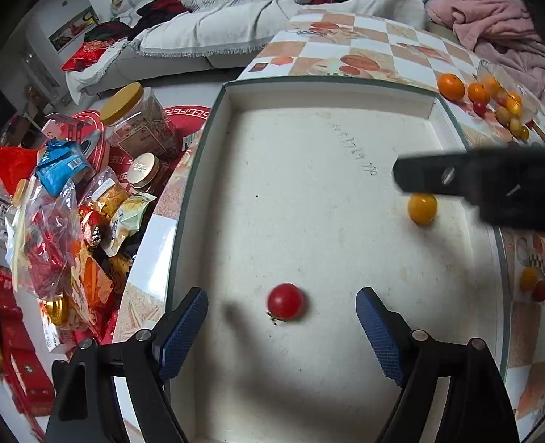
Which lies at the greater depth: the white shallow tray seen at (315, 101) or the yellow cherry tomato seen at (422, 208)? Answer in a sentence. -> Between the white shallow tray seen at (315, 101) and the yellow cherry tomato seen at (422, 208), the more distant from the lens is the white shallow tray.
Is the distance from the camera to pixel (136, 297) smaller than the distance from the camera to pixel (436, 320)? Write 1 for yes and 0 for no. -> 0
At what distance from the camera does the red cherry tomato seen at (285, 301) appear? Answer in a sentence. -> In camera coordinates, the red cherry tomato seen at (285, 301) has a depth of 11.2cm.
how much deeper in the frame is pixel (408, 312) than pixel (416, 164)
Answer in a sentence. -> The depth gap between pixel (416, 164) and the farther pixel (408, 312) is 3.3cm.
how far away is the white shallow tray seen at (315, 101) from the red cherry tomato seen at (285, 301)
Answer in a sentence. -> The white shallow tray seen at (315, 101) lies at a distance from the red cherry tomato seen at (285, 301) of about 17.6cm.
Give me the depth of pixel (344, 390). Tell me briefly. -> The z-distance from the camera to pixel (344, 390) is 10.0cm.
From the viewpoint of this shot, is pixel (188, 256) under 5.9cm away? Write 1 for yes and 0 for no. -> 0
